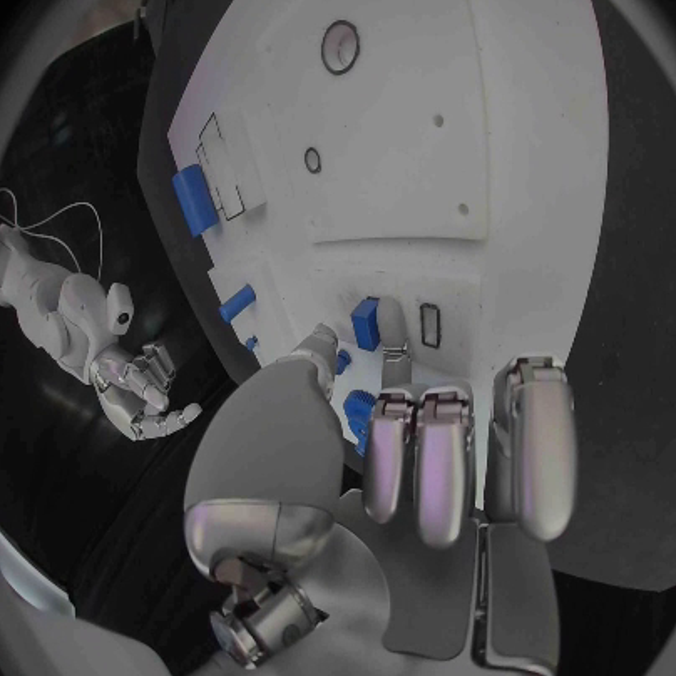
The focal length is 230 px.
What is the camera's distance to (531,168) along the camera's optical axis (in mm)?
59

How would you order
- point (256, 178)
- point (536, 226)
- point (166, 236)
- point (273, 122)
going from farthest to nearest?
point (166, 236)
point (256, 178)
point (273, 122)
point (536, 226)

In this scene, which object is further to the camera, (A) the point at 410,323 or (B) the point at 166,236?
(B) the point at 166,236

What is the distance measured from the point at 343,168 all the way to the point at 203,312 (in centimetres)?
51.6

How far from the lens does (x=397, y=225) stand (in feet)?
0.342

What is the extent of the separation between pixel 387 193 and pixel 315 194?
0.155 feet

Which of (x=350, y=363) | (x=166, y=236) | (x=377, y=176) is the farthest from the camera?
(x=166, y=236)

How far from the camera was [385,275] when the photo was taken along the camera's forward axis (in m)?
0.123

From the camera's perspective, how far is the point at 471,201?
0.077m

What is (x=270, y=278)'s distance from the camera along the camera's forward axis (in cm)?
21.4

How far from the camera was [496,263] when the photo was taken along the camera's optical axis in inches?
3.43

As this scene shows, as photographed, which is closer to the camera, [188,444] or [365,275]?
[365,275]

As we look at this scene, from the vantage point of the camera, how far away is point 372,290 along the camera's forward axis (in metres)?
0.135

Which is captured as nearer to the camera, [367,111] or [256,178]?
[367,111]

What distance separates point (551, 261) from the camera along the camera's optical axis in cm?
6.8

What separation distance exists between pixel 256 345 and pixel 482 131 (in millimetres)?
300

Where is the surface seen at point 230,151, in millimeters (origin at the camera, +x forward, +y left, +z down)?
(137, 80, -110)

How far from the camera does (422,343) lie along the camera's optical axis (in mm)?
130

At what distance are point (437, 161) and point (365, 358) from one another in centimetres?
13.4

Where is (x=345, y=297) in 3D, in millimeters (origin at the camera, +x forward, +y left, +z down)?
(153, -5, -22)

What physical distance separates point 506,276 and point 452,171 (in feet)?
0.151

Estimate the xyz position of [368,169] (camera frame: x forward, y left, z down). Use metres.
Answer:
(0.099, -0.014, -0.065)

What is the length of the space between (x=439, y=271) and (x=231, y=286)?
0.781 feet
